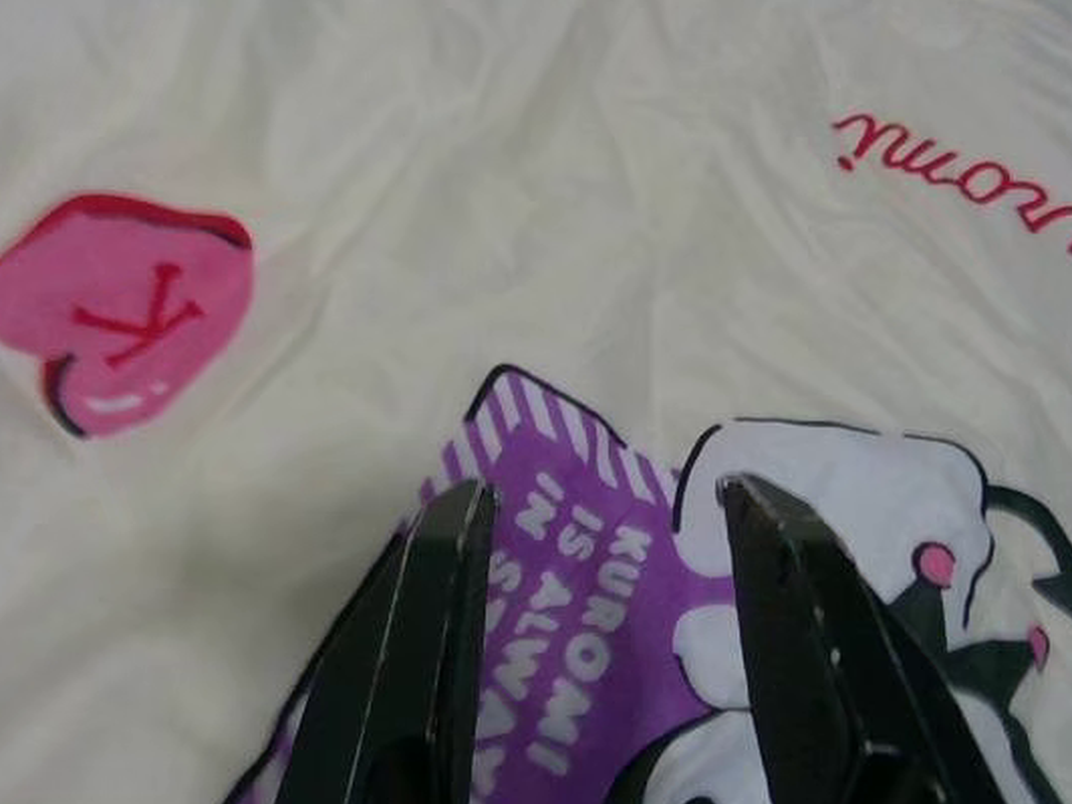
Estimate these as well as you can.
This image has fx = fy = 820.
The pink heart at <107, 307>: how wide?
0.052 meters

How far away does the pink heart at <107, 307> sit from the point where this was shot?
0.170 meters

